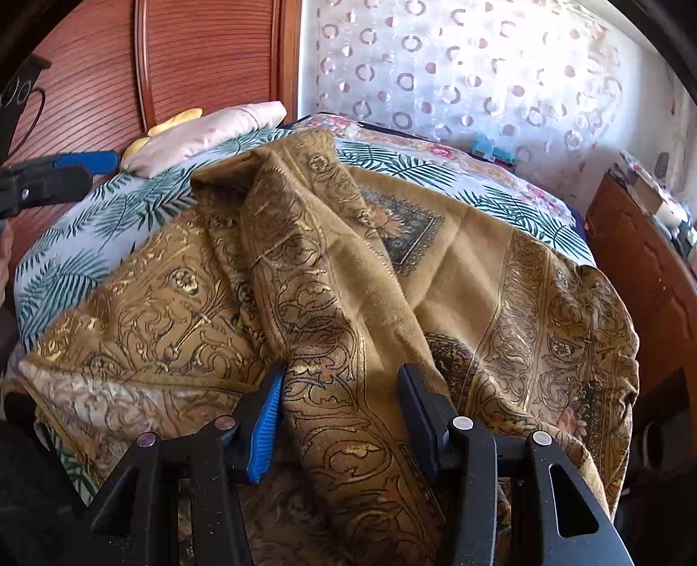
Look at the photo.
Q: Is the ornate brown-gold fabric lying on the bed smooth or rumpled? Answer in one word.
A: Rumpled
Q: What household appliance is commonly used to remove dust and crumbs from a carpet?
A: A vacuum cleaner
Q: What's farther from the viewpoint: the point at (332,110) or the point at (524,142)?
A: point at (332,110)
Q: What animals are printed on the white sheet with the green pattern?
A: The sheet is printed with green leaves, not animals.
Q: Has the golden patterned cloth at (345,282) got more than 2 inches of space between it and the camera?
A: Yes
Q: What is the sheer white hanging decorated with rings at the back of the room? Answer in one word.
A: Curtain
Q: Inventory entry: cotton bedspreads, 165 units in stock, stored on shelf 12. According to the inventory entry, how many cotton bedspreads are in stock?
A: 165 units
Q: Looking from the camera, how much further away is the point at (375,140) than the point at (532,498), in inches? No need to be exact.
A: 44
